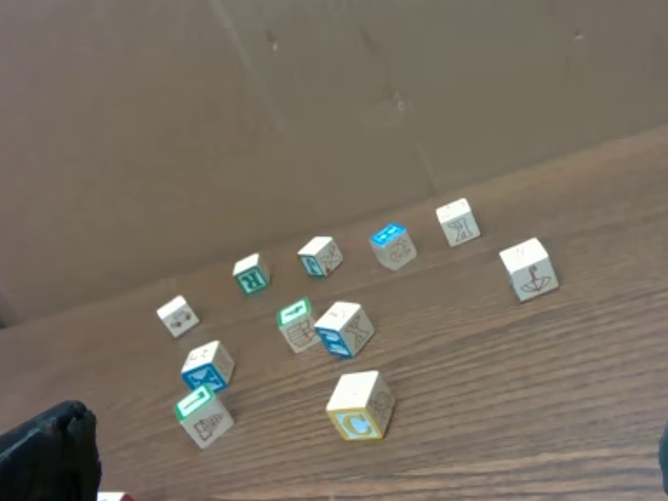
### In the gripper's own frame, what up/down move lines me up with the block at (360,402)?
The gripper should go 173 mm down.

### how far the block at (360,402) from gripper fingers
Around 266 mm, I'd say.

